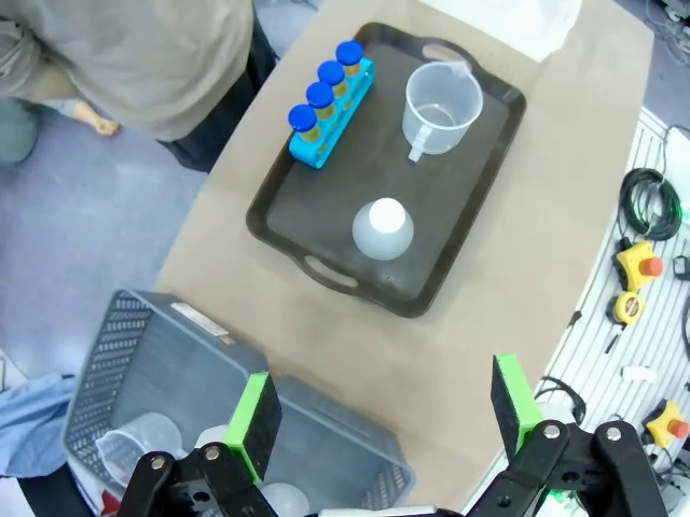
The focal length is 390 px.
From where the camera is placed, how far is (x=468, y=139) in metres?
0.55

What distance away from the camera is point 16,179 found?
163.3cm

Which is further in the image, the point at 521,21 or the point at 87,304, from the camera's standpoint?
the point at 87,304

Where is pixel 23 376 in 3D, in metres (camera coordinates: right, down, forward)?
(-1.796, 0.621, 1.566)

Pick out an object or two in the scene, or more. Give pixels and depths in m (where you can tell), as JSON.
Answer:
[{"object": "black handled rectangular tray", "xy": [322, 205], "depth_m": 0.561}, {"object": "blue four-hole rack", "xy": [332, 108], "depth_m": 0.501}, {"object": "white conical narrow-necked flask", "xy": [382, 228], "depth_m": 0.415}, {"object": "clear handled plastic measuring beaker", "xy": [440, 101]}]

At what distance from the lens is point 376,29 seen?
21.69 inches

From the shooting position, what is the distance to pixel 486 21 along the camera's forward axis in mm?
525

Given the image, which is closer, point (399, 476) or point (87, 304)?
point (399, 476)

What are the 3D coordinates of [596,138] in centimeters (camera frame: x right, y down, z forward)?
(42.1, -21.3, 54.5)

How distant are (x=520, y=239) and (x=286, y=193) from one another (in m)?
0.35

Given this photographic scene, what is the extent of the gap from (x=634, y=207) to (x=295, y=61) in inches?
28.27

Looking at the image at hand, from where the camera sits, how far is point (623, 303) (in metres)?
0.62

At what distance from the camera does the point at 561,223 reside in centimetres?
54.3

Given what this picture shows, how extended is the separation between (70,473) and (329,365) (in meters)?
1.44

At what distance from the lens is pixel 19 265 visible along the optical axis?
160.4 centimetres

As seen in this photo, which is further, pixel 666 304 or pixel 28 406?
pixel 28 406

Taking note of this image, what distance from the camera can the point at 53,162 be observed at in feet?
5.30

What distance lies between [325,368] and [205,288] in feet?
0.71
